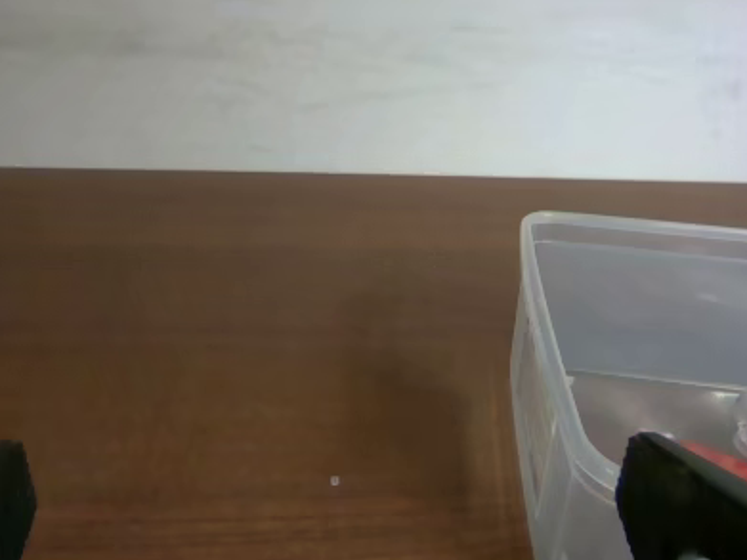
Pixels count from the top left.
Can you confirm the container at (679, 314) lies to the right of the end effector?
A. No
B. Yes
B. Yes
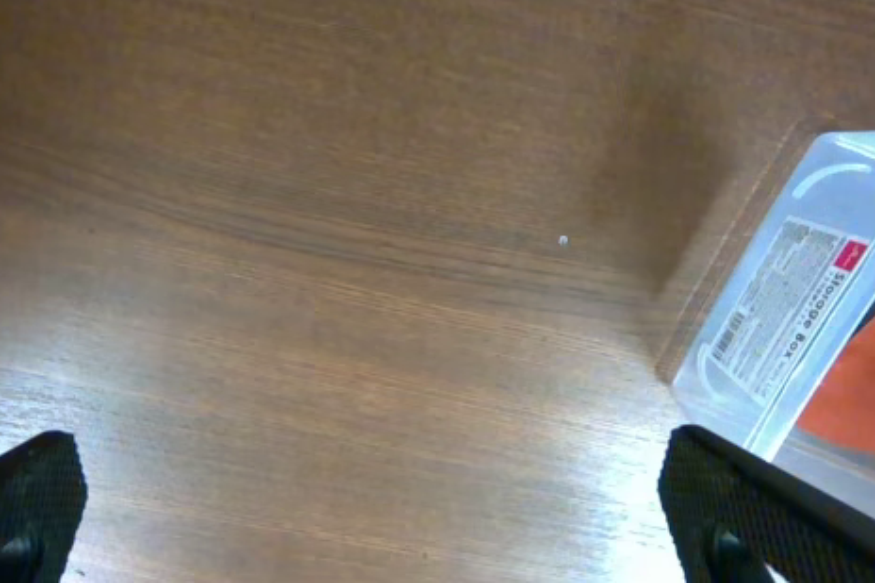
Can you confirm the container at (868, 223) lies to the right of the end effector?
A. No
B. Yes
B. Yes
